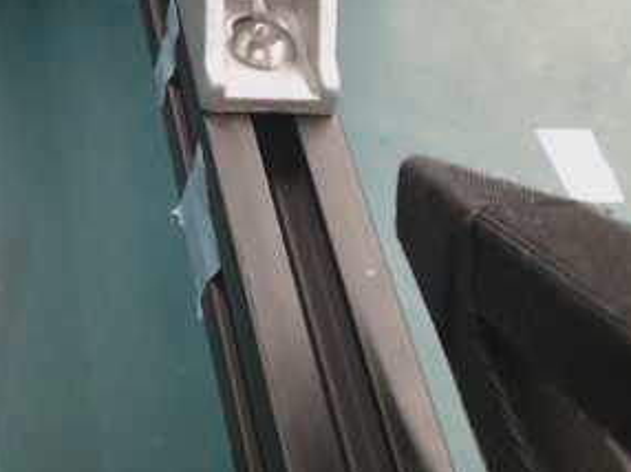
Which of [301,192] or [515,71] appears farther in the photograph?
[515,71]

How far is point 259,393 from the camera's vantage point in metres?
0.166

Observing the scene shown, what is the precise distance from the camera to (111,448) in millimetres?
198

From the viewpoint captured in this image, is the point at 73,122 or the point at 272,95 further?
the point at 73,122

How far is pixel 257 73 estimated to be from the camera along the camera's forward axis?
195mm

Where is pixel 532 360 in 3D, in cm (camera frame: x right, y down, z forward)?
(1.9, 1.1, 12.8)

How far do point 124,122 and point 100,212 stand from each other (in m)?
0.022

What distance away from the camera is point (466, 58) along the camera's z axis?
27.3 centimetres

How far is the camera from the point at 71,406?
20.0 centimetres

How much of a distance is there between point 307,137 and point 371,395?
0.043 meters

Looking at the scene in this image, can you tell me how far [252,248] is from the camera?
0.177 metres

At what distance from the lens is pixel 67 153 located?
233 mm

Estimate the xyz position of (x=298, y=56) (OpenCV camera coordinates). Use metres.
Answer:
(-0.002, -0.026, 0.200)

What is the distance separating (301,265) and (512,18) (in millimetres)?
122

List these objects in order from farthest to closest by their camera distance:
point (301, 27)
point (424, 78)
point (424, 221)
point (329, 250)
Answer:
1. point (424, 78)
2. point (301, 27)
3. point (329, 250)
4. point (424, 221)

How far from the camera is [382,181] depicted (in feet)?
0.804

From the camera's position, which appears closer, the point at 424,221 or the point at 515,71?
the point at 424,221

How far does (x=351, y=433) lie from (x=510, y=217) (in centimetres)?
3.8

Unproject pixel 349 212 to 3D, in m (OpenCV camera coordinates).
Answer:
(0.004, -0.003, 0.185)

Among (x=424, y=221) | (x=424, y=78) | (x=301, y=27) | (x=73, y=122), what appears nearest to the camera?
(x=424, y=221)

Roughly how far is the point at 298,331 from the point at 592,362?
6.0 centimetres

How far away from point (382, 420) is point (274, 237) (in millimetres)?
29

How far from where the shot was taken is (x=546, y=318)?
12.3 cm
